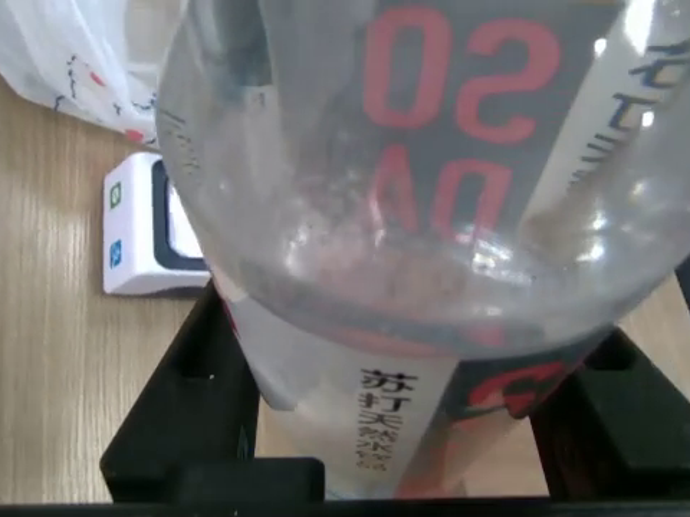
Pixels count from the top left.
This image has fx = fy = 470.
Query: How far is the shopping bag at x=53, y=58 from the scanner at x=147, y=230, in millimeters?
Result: The Euclidean distance from the shopping bag at x=53, y=58 to the scanner at x=147, y=230 measures 137 mm.
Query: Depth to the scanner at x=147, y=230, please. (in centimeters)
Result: In camera coordinates, the scanner at x=147, y=230 has a depth of 32.4 cm.
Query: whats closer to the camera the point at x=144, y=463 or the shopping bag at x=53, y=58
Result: From the camera's viewpoint, the closer of the point at x=144, y=463 and the shopping bag at x=53, y=58 is the point at x=144, y=463.
